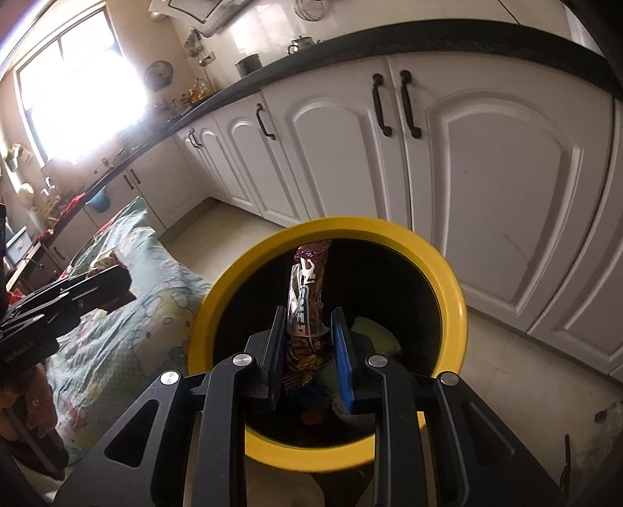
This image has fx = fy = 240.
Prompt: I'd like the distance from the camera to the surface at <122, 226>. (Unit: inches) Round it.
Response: It's about 19 inches away.

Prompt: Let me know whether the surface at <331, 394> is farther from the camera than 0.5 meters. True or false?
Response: false

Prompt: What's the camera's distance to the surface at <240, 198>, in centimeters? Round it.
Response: It's 129 centimeters away.

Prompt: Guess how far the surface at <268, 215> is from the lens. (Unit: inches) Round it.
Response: Estimated at 45 inches.

